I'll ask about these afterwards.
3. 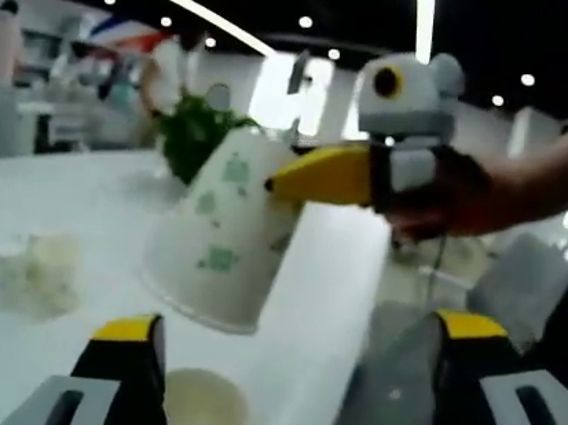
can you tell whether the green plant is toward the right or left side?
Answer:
left
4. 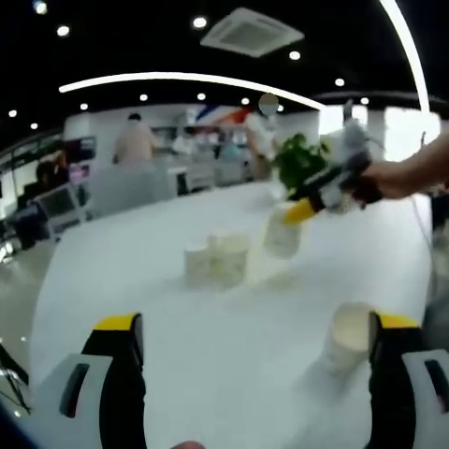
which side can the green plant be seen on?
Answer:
right
